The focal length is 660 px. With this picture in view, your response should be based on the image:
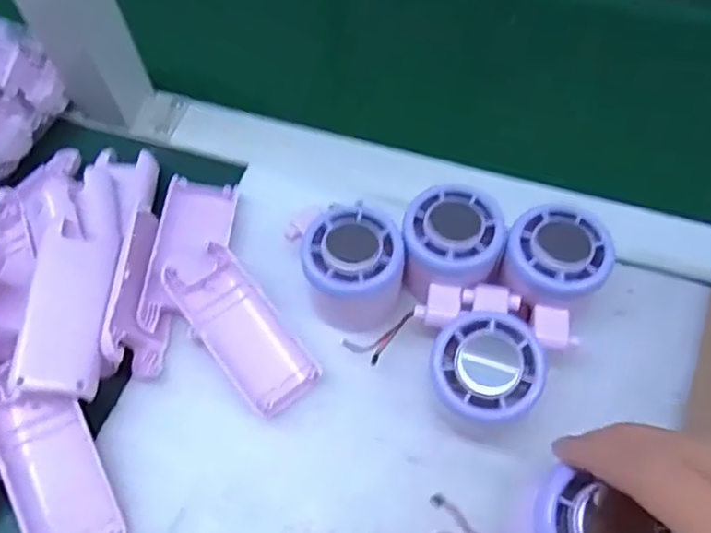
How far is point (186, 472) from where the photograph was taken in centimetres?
35.2

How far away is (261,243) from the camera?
1.345 feet

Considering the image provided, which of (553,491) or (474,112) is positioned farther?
(474,112)

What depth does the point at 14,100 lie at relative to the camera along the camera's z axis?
1.452 feet

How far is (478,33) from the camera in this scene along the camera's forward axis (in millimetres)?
884

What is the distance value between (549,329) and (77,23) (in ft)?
1.122

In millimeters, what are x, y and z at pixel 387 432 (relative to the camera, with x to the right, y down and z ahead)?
(18, 91, 361)

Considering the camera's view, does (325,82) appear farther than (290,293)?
Yes

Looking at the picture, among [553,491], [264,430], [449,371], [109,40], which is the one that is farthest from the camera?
[109,40]

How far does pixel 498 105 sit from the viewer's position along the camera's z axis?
90.8 centimetres

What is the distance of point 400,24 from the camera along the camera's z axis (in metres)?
0.875

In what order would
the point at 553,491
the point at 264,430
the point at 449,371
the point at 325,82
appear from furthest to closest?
the point at 325,82 → the point at 264,430 → the point at 449,371 → the point at 553,491

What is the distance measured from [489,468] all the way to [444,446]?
2.6 cm

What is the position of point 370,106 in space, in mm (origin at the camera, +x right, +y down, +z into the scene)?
(20, -222, 911)

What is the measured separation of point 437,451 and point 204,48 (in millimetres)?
624

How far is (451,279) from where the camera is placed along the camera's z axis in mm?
364

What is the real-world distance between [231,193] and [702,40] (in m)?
0.646

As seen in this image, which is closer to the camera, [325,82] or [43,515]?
[43,515]

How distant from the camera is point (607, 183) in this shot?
0.868 meters

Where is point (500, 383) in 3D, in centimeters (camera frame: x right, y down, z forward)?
(6.9, 5.6, 31.4)

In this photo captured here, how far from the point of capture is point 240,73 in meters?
0.840

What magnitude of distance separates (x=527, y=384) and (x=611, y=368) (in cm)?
8.5

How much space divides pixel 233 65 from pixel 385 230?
554mm
